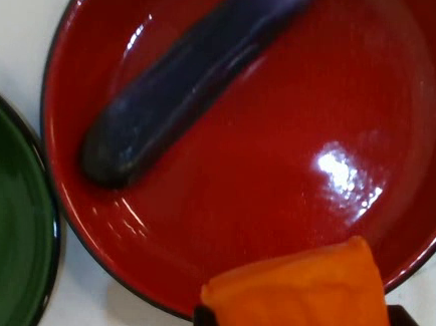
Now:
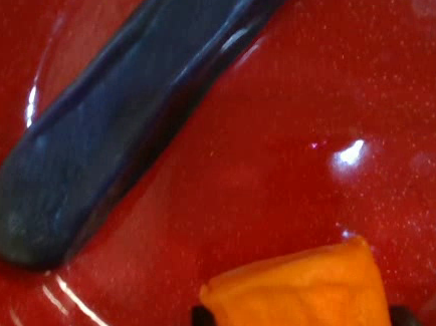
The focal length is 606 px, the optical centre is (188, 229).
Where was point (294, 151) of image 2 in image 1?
[283, 127]
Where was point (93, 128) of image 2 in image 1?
[157, 97]
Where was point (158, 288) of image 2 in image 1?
[186, 213]
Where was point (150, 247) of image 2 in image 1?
[183, 185]
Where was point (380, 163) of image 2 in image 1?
[338, 138]
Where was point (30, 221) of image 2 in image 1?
[112, 152]
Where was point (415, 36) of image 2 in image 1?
[365, 58]
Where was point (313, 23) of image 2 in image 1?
[301, 46]
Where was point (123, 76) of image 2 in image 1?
[178, 67]
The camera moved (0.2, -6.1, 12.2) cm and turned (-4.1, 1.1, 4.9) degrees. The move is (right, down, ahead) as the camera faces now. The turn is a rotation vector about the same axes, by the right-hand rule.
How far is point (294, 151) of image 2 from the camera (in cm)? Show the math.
Match in image 1: (283, 127)
Lens distortion: small
Without the rotation = (283, 127) rotated by (4.1, -1.1, -4.9) degrees = (261, 75)
Parallax in y = 75 - 151 = -76 px
Pixels from centre = 75 - 229 = -154 px
Depth = (focal length * move down - pixels from centre * move ahead) / parallax = (606 * (-6.1) - (-154) * 12.2) / (-76) = (-3696.6 - (-1878.8)) / (-76) = -1817.8 / (-76) = 23.9 cm
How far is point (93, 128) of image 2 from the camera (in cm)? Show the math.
Match in image 1: (157, 97)
Lens distortion: small
Without the rotation = (157, 97) rotated by (4.1, -1.1, -4.9) degrees = (131, 54)
Parallax in y = 54 - 128 = -74 px
Pixels from centre = 54 - 229 = -175 px
Depth = (focal length * move down - pixels from centre * move ahead) / parallax = (606 * (-6.1) - (-175) * 12.2) / (-74) = (-3696.6 - (-2135)) / (-74) = -1561.6 / (-74) = 21.1 cm
